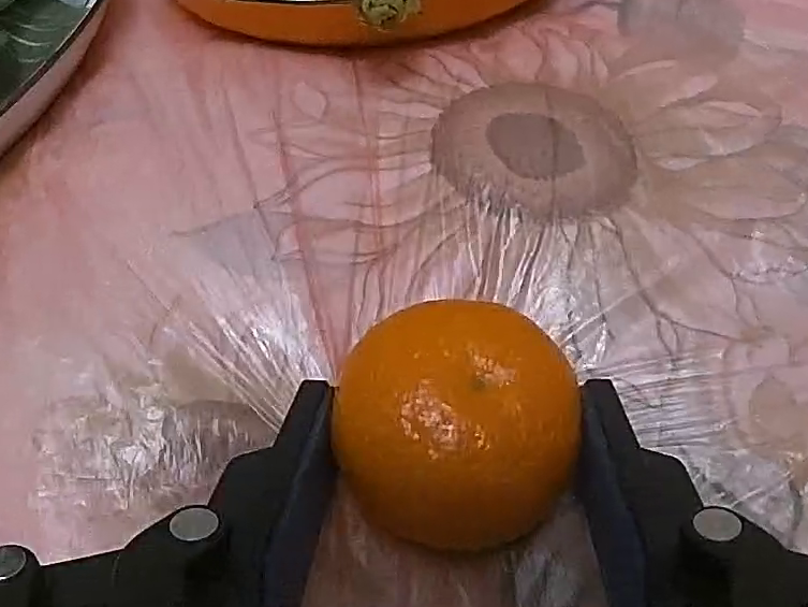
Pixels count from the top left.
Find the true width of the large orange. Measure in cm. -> 4.0 cm
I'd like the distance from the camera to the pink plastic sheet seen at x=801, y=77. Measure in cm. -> 18.3 cm
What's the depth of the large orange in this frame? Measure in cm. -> 9.8 cm
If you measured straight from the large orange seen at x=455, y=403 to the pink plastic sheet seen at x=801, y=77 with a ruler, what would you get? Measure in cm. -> 15.7 cm
